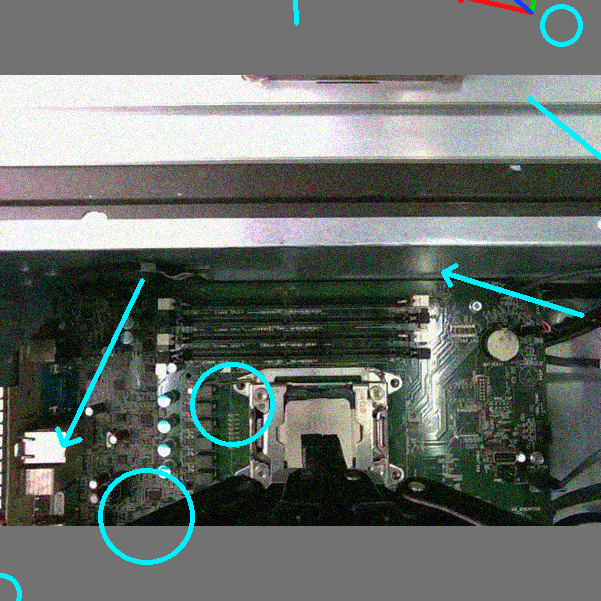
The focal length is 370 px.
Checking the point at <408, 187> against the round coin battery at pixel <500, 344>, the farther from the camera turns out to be the round coin battery at pixel <500, 344>.
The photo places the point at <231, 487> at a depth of 10.8 centimeters.
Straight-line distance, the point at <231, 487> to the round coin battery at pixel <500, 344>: 18.7 centimeters.
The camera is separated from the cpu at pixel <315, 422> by 21.9 centimeters.
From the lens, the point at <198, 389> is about 22.2 centimeters away.
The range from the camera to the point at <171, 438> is 22.5 centimeters.
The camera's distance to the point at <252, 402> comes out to 22.2 centimeters.
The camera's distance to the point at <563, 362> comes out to 24.6 centimeters.
